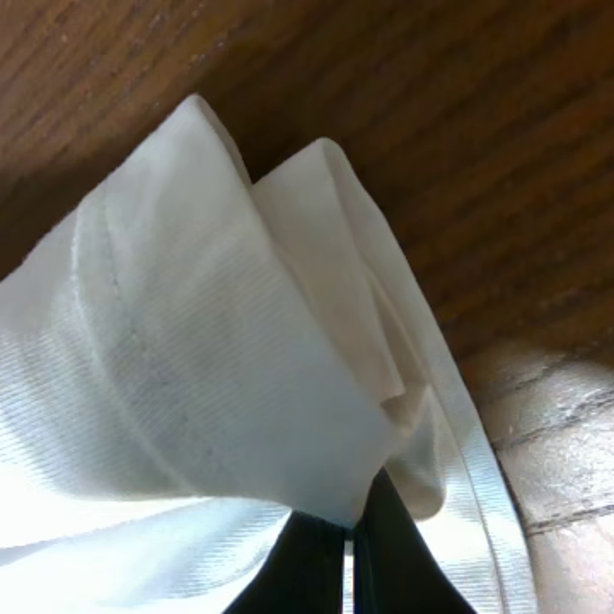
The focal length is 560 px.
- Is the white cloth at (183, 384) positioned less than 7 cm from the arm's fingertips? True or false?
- true
